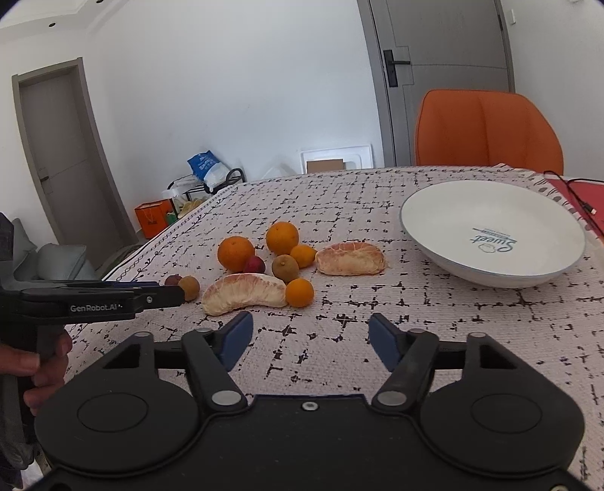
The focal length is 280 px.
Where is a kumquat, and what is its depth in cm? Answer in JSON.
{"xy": [300, 291], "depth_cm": 23.7}
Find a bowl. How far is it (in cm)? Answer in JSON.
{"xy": [495, 230], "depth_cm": 27.2}
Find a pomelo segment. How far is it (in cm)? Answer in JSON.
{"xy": [245, 293], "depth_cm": 25.5}
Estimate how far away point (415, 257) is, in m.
0.270
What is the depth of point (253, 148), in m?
1.879
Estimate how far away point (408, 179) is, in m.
0.447
